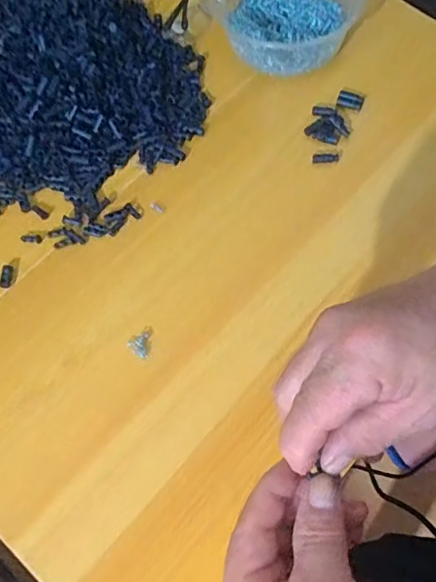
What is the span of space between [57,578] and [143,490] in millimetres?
76

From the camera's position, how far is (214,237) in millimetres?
452

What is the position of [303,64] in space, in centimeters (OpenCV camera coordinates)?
(8.0, -20.7, 49.0)

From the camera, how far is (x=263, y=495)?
253 millimetres

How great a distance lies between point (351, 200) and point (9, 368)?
1.015 feet

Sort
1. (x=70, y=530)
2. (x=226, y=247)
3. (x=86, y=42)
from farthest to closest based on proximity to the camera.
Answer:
(x=86, y=42), (x=226, y=247), (x=70, y=530)

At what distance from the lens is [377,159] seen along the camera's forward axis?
465 millimetres

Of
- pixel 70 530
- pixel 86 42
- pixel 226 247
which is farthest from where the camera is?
pixel 86 42

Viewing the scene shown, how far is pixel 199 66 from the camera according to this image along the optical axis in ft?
1.70

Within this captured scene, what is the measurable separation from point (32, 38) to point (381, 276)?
37.5 centimetres

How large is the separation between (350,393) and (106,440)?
228 mm

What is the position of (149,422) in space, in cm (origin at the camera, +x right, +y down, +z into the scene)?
(-5.0, 9.8, 39.5)

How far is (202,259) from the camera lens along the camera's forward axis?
443mm

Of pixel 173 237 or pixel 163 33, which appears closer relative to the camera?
pixel 173 237

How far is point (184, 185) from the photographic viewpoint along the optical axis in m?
0.47

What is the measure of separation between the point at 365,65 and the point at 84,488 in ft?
1.44

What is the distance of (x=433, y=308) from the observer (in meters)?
0.23

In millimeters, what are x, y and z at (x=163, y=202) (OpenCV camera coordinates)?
(-45, -75, 466)

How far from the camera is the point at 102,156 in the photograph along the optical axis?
0.48 metres

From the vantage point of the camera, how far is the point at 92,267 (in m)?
0.45

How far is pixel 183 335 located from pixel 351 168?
21.0cm

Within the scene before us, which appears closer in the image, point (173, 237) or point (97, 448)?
point (97, 448)

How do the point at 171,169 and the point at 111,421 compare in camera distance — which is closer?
the point at 111,421
